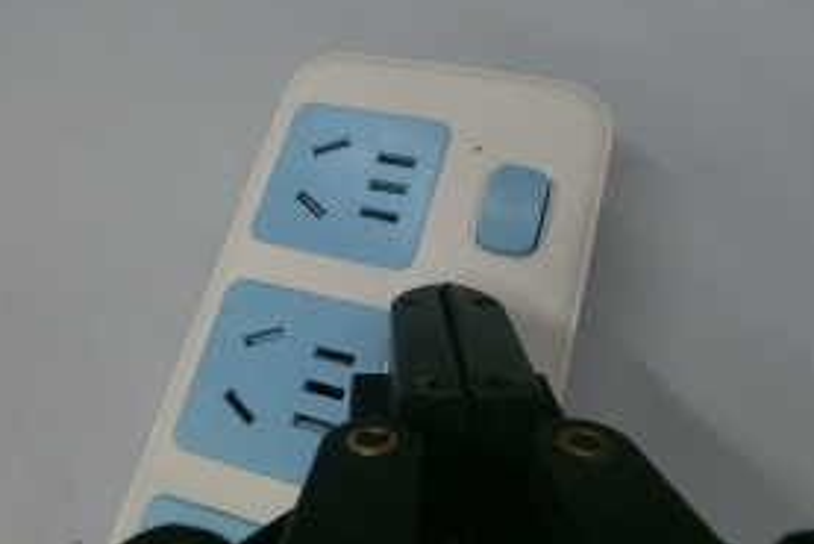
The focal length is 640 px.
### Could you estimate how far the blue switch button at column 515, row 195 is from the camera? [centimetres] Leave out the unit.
12.1

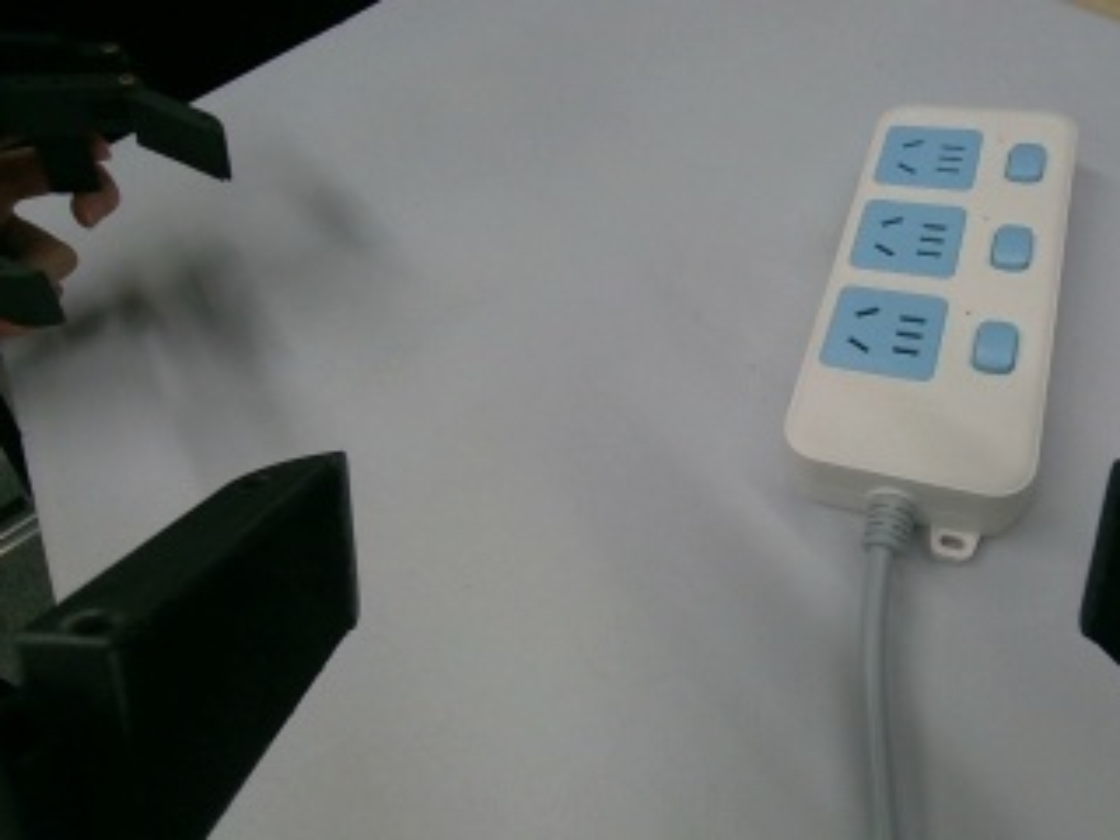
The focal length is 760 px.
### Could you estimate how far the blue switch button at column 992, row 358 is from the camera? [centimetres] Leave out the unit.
21.8

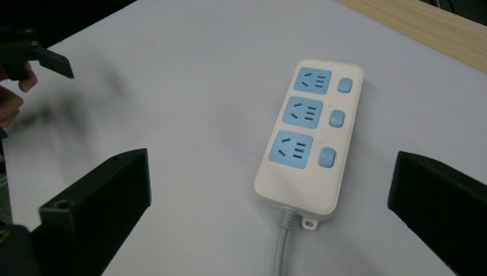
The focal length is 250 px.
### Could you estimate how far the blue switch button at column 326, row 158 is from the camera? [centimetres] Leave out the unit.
21.1

